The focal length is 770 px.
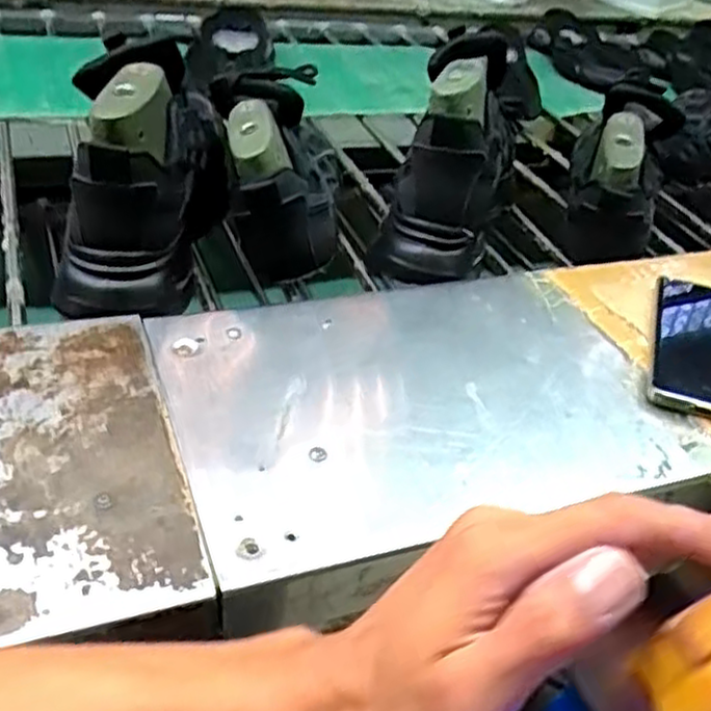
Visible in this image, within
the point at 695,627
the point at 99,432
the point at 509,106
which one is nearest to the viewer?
the point at 695,627

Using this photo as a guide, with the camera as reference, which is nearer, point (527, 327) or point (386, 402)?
point (386, 402)

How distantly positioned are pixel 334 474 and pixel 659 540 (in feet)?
0.775

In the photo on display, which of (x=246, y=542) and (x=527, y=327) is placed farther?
(x=527, y=327)

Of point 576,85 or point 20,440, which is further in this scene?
point 576,85

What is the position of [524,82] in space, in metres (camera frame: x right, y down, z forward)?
(0.228, -0.368, 1.049)

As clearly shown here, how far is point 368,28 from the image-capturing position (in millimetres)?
1304

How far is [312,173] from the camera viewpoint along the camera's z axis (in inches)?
25.12

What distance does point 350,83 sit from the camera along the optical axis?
41.97 inches

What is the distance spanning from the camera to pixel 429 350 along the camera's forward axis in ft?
1.780

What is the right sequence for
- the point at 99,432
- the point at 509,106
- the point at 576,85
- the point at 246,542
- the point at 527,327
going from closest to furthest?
the point at 246,542, the point at 99,432, the point at 527,327, the point at 509,106, the point at 576,85

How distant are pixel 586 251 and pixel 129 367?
1.401 ft

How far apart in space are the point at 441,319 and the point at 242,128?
214 millimetres

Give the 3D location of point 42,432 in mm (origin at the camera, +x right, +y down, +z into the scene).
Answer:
(-176, 44, 438)

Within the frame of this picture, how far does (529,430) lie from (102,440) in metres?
0.262

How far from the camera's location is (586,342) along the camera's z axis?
0.578m

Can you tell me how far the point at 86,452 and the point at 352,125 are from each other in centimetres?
115.4

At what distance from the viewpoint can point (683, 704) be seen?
0.719 feet

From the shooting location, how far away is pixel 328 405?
1.604 feet

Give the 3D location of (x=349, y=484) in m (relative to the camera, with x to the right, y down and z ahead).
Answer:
(-0.003, 0.074, 0.443)

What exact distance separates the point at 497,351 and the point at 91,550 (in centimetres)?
30.3

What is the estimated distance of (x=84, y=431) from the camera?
1.458 ft

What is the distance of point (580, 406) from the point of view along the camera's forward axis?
518 mm
